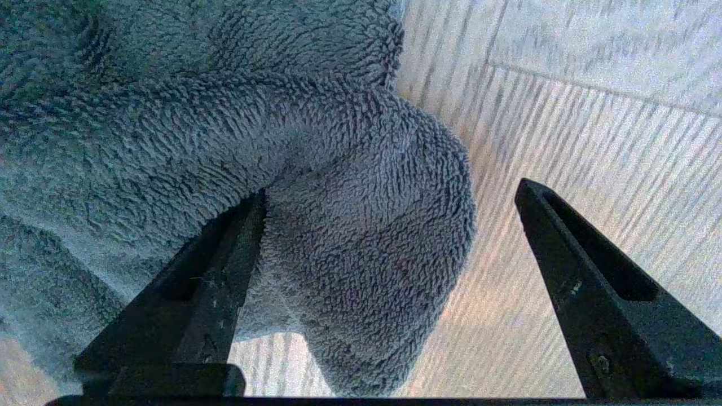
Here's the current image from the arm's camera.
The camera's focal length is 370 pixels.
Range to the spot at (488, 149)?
It's 125 mm away.
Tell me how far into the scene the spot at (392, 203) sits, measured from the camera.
About 108 mm from the camera.
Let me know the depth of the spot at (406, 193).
Approximately 108 mm.
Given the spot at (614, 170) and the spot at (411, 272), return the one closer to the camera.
It looks like the spot at (411, 272) is nearer.
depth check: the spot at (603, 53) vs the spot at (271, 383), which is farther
That's the spot at (271, 383).
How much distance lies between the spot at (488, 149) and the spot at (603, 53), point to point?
The distance is about 43 mm.
